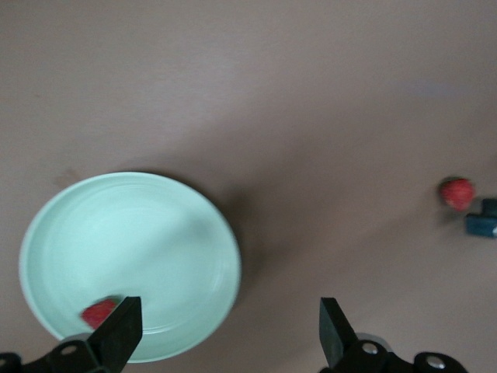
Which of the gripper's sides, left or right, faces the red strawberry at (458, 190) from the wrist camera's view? right
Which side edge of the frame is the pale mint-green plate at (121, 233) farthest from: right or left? right
